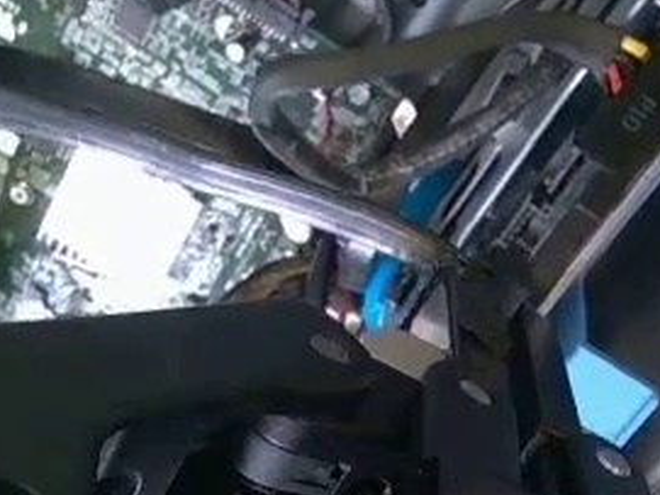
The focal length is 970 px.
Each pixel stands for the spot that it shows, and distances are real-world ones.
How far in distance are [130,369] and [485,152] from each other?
6.27 inches

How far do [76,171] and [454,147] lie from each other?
7.02 inches

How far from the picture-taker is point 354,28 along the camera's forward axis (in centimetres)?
32.1

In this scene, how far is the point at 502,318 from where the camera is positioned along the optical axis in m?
0.141

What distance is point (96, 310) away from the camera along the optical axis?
1.256 ft

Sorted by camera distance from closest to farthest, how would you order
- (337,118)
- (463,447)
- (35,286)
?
(463,447) → (337,118) → (35,286)

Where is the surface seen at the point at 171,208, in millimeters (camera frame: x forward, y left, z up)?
(345, 53, 12)

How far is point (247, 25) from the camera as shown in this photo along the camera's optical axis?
0.322 metres

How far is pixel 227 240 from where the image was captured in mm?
352

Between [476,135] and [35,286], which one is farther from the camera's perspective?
[35,286]

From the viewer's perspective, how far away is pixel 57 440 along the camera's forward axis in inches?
3.16

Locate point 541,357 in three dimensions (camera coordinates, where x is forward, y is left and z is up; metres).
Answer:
(0.136, -0.031, -0.016)

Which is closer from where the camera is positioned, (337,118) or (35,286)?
(337,118)

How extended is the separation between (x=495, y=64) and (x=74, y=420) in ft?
0.570

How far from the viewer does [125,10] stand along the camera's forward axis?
0.329 m

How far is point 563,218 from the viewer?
19.0 cm

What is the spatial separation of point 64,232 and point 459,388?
0.875 feet

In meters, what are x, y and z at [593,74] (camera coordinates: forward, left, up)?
(0.181, -0.049, 0.032)

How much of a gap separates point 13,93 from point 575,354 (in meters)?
0.115

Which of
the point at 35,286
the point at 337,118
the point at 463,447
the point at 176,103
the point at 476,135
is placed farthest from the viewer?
the point at 35,286

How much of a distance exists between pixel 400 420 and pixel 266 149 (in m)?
0.061

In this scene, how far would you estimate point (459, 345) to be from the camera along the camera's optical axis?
125mm
